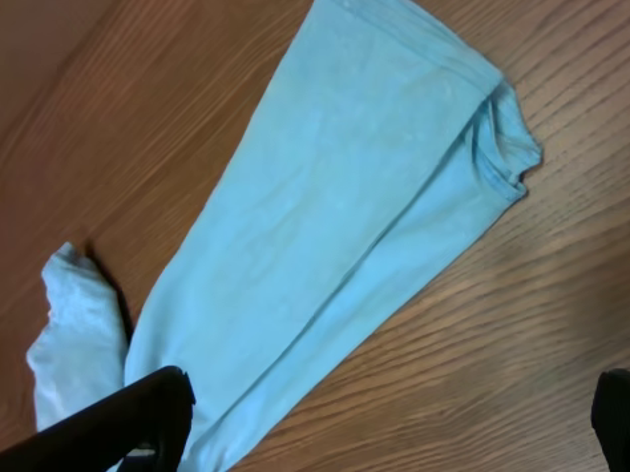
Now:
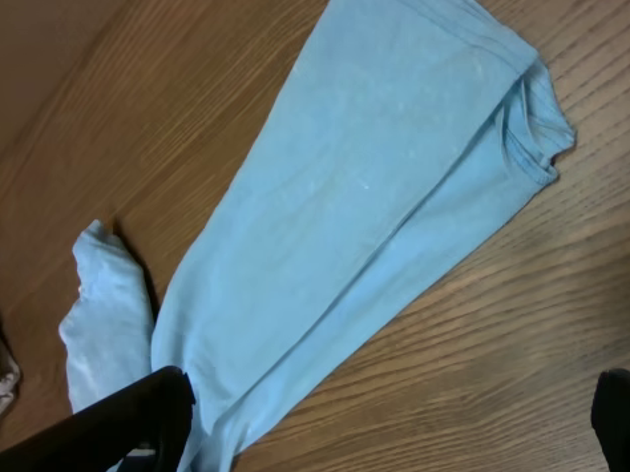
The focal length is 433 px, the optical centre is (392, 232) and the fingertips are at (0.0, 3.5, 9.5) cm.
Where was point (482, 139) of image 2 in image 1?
[453, 157]
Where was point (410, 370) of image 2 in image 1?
[388, 386]
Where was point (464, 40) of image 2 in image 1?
[433, 62]
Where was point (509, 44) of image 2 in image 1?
[476, 66]
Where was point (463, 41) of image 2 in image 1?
[432, 63]
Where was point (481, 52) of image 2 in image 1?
[449, 74]
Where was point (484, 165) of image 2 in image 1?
[455, 182]
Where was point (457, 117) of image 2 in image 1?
[428, 137]
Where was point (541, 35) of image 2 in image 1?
[507, 56]
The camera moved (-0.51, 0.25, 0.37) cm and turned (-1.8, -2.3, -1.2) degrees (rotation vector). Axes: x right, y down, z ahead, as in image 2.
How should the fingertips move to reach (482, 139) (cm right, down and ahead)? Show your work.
Same point in image 1: (453, 157)
Lens distortion: small
Corrected for the turn = (453, 157) rotated by (1.8, 2.3, 1.2) degrees = (473, 144)
Disparity in x = 473 − 482 = -9 px, too small to triangulate
Depth by eye ≈ 27.4 cm
Right of the camera = (x − centre x) × depth ÷ focal length = (482 − 392) × 27.4 ÷ 433 = 5.7 cm
Down from the camera = (y − centre y) × depth ÷ focal length = (139 − 232) × 27.4 ÷ 433 = -5.9 cm
Offset = (right, down, depth) − fingertips = (5.7, -5.9, 27.4) − (0.0, 3.5, 9.5) = (5.7, -9.4, 17.9) cm
If I closed now, would that point be between the fingertips? no
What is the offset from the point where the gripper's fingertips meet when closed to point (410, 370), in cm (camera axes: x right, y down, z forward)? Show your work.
Same point in image 1: (388, 386)
Lens distortion: small
Corrected for the turn = (388, 386) rotated by (1.8, 2.3, 1.2) degrees = (402, 371)
Disparity in x = 402 − 410 = -8 px, too small to triangulate
Depth by eye ≈ 31.4 cm
Right of the camera = (x − centre x) × depth ÷ focal length = (410 − 392) × 31.4 ÷ 433 = 1.3 cm
Down from the camera = (y − centre y) × depth ÷ focal length = (370 − 232) × 31.4 ÷ 433 = 10.0 cm
Offset = (right, down, depth) − fingertips = (1.3, 10.0, 31.4) − (0.0, 3.5, 9.5) = (1.3, 6.5, 21.9) cm
If I closed now, would that point be between the fingertips? no
